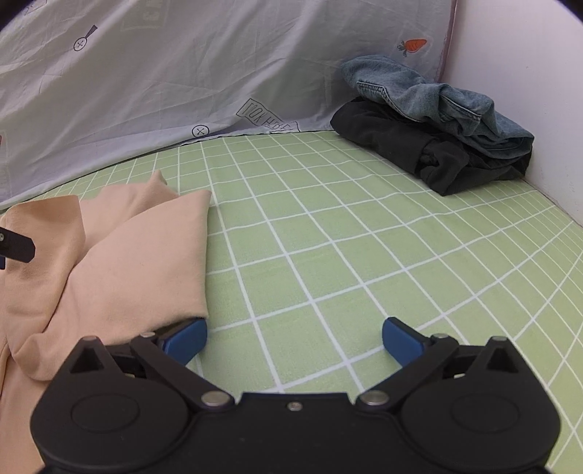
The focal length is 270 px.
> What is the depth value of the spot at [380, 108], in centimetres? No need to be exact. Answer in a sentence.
The z-distance from the camera to the spot at [380, 108] is 36 cm.
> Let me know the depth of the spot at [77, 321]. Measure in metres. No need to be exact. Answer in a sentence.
Relative to the camera, the spot at [77, 321] sits at a depth of 0.13 m.
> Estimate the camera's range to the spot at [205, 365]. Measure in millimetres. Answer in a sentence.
The distance between the lens and the spot at [205, 365] is 133 mm.
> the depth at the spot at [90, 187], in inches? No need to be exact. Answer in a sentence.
The depth of the spot at [90, 187] is 12 in.
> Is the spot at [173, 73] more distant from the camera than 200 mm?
yes
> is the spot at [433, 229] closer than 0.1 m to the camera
no
